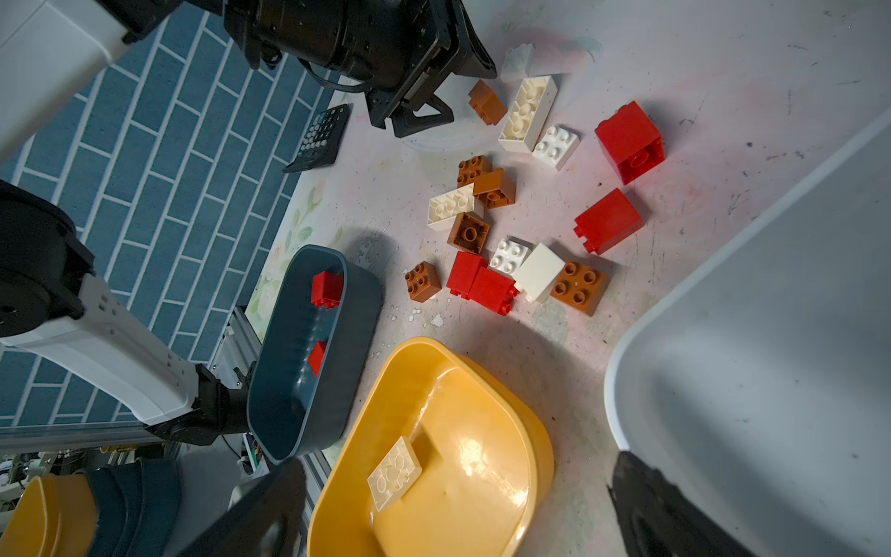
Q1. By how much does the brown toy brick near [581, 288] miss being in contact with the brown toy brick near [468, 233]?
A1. 9.5 cm

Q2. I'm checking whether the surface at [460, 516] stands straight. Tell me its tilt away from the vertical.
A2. 89 degrees

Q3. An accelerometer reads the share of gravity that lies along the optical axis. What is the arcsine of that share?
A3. 48 degrees

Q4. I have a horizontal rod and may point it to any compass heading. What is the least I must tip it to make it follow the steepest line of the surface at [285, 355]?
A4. 82 degrees

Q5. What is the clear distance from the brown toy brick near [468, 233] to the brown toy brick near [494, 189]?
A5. 1.7 cm

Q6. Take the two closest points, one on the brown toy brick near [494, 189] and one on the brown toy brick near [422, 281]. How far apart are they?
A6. 8.3 cm

